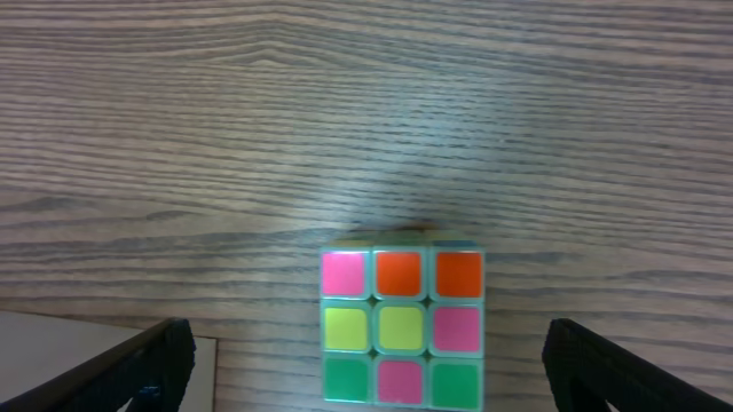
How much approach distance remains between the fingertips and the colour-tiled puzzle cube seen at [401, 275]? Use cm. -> 3.2 centimetres
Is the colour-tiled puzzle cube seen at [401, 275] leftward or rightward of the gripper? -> right
